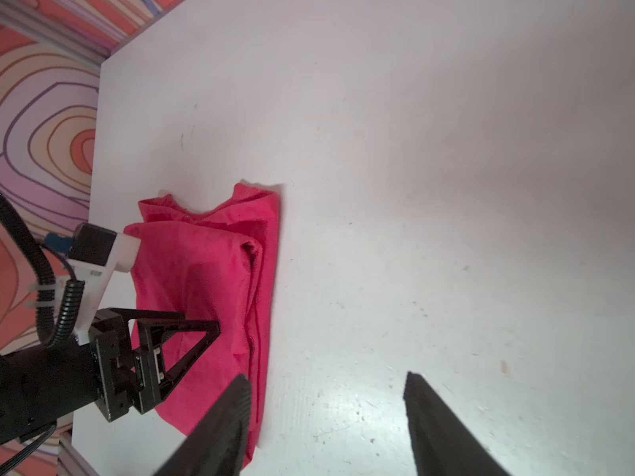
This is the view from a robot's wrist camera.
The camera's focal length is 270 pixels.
Question: Which is the far one, the spot at x=191, y=192 or the spot at x=357, y=401?
Answer: My answer is the spot at x=191, y=192.

Question: Which is the far one, the spot at x=75, y=140 or the spot at x=185, y=108?
Answer: My answer is the spot at x=75, y=140.

Question: Which is the far one, the spot at x=262, y=137 or the spot at x=417, y=210?
Answer: My answer is the spot at x=262, y=137.

Question: So how far away from us is the spot at x=386, y=297 in this picture?
Answer: That's 21.1 centimetres.

Question: How much distance lies between the spot at x=191, y=192 and the spot at x=262, y=137, point to point?
Answer: About 13.4 centimetres, straight-line.

Question: I'm wondering how far the spot at x=417, y=210 is from the spot at x=357, y=401.
Answer: Around 15.3 centimetres.

